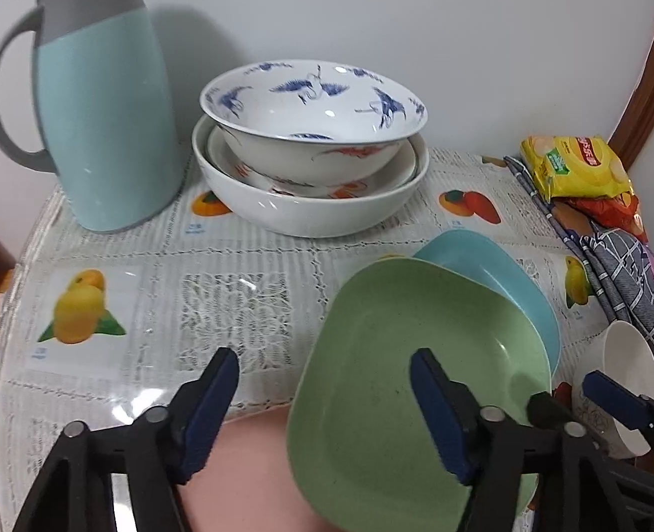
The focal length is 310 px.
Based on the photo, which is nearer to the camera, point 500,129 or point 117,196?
point 117,196

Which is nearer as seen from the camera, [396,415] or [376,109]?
[396,415]

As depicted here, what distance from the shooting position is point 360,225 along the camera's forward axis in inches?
8.68

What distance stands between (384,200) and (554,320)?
0.171m

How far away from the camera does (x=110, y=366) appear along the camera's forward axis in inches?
6.30

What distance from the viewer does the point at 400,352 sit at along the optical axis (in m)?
0.157

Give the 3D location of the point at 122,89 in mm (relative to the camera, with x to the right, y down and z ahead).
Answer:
(-144, -127, 155)

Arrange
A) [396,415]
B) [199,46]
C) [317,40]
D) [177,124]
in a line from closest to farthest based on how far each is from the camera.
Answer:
[396,415] → [199,46] → [317,40] → [177,124]

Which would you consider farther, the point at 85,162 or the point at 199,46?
the point at 199,46

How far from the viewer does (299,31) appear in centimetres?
25.2

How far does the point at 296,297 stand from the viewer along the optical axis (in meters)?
0.213

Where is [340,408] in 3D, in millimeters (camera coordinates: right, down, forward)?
(7, 68, 135)

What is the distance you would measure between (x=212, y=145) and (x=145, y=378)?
177mm

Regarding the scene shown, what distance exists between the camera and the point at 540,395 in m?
0.116

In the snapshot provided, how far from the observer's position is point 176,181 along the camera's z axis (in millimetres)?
258

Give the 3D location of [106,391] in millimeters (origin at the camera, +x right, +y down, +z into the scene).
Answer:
(-144, 80, 149)

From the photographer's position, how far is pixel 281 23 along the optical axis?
0.790ft

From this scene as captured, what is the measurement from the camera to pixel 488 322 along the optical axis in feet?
0.529

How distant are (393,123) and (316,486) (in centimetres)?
27.2

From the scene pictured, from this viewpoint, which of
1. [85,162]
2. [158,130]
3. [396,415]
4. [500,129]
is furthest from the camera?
[500,129]

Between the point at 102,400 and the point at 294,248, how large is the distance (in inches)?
7.19

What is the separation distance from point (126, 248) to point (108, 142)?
0.090 m

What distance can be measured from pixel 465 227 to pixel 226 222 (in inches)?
8.95
